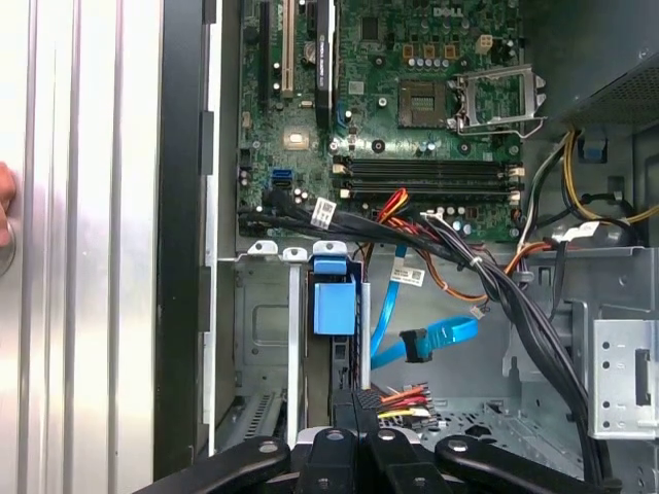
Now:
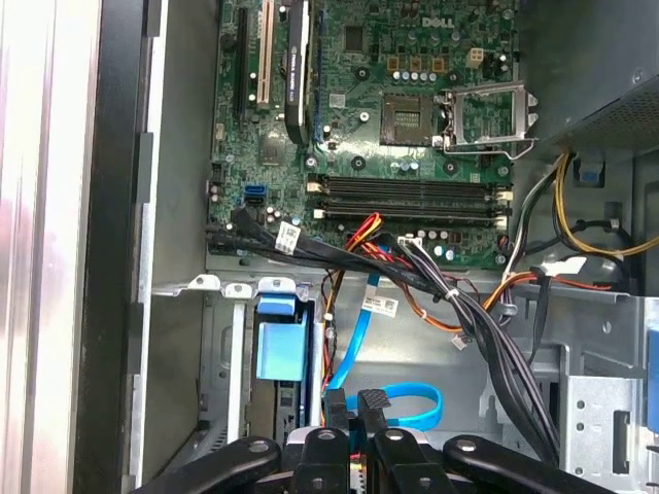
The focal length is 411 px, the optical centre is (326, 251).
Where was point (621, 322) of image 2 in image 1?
[637, 273]
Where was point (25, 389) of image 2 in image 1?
[64, 373]
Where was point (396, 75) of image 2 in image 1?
[411, 62]
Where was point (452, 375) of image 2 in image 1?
[472, 343]
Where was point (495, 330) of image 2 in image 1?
[518, 293]
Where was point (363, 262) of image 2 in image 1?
[393, 235]
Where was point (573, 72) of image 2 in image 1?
[579, 53]
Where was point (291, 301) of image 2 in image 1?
[343, 262]
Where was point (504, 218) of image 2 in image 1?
[517, 192]
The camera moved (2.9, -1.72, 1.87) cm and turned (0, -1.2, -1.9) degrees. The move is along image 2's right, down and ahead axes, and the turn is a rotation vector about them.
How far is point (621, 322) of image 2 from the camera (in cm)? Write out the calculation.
Match in image 1: (637, 273)
Lens distortion: small
Corrected for the turn = (637, 273) rotated by (0, 1.2, 1.9) degrees = (650, 284)
Shift in y = 284 - 322 = -38 px
Pixels from centre = 284 - 251 = 33 px
Depth = (focal length · move down - pixels from centre · move ahead) / shift = (411 · (-1.72) - 33 · 1.87) / (-38) = (-706.92 - 61.71) / (-38) = -768.63 / (-38) = 20.2 cm
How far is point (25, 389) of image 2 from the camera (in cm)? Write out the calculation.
Match in image 1: (64, 373)
Lens distortion: small
Corrected for the turn = (64, 373) rotated by (0, 1.2, 1.9) degrees = (72, 363)
Shift in x = 72 - 25 = 47 px
Pixels from centre = 72 - 326 = -254 px
Depth = (focal length · move right - pixels from centre · move ahead) / shift = (411 · 2.9 - (-254) · 1.87) / 47 = (1191.9 - (-474.98)) / 47 = 1666.88 / 47 = 35.5 cm
